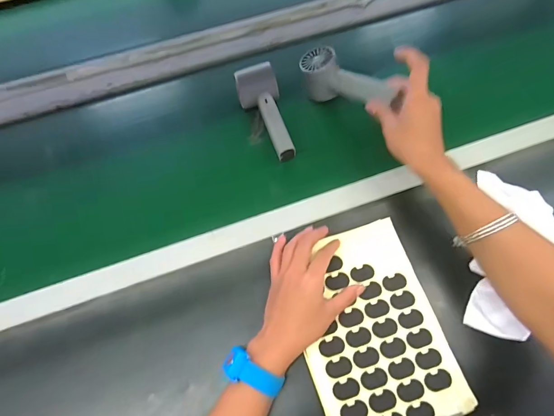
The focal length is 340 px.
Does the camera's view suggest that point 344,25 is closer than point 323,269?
No

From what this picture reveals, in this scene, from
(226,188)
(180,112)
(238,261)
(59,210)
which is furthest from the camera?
(226,188)

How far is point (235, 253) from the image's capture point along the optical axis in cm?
43.3

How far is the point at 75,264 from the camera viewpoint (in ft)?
1.92

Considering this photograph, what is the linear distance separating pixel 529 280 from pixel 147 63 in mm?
607

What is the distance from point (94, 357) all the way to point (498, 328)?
45.8 centimetres

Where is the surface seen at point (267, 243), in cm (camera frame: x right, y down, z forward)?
(-1.2, 4.5, 43.7)

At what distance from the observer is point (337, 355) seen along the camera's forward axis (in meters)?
0.38

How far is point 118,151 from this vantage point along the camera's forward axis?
2.077 ft

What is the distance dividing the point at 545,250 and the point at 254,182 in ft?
1.89

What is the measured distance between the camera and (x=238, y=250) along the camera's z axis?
434 mm

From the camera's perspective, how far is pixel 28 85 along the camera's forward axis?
570 mm

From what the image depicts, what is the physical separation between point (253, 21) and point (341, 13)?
0.534 ft

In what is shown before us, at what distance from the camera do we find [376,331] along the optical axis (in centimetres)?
39.3

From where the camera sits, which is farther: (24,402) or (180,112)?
(180,112)

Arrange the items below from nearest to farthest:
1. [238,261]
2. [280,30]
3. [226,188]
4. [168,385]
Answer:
[168,385] → [238,261] → [280,30] → [226,188]

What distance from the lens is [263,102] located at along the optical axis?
49.8 cm

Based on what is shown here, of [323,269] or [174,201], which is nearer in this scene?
[323,269]

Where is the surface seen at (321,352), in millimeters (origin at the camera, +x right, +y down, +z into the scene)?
(50, 161, 383)

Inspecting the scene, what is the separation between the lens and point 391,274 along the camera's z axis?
1.369ft

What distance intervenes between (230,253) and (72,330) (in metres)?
0.20

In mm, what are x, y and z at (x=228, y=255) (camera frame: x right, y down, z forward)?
(-61, 59, 432)

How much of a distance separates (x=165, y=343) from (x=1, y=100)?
1.592 ft
